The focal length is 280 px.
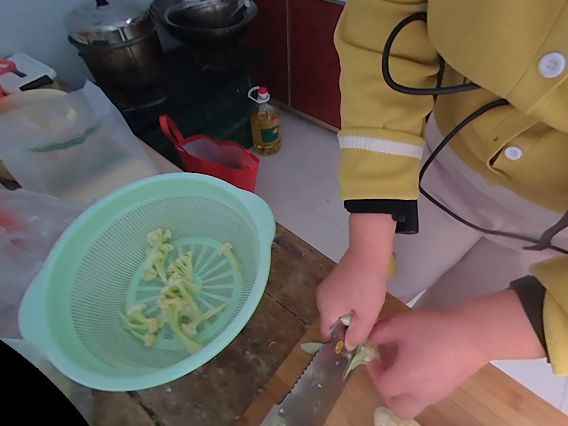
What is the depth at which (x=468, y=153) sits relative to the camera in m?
0.32

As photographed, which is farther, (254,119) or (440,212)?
(254,119)

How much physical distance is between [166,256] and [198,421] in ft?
0.79

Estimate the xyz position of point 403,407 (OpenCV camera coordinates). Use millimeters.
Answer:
(127, 207, 301)

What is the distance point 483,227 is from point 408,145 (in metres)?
0.22

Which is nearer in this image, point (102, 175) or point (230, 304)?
point (230, 304)

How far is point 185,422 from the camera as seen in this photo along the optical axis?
367mm

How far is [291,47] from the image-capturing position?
1.44 metres

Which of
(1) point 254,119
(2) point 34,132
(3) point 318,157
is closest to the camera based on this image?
(2) point 34,132

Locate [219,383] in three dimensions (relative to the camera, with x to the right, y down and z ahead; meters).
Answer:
(-0.088, 0.235, 0.390)

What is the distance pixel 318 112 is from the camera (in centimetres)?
166.7

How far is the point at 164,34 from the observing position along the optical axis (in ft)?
3.63

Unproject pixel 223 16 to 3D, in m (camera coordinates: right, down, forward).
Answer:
(-0.246, -0.799, 1.151)

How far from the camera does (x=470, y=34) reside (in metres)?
0.18

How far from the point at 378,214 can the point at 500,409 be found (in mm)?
296

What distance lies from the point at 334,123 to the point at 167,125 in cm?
94.5

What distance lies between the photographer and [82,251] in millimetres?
400

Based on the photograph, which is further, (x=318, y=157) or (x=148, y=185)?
(x=318, y=157)

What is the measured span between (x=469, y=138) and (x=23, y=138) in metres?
0.75

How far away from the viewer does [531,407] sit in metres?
0.34

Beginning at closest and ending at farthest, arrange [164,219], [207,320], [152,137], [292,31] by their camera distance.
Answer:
[207,320]
[164,219]
[152,137]
[292,31]

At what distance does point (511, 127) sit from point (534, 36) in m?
0.11

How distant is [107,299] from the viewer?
1.400 feet
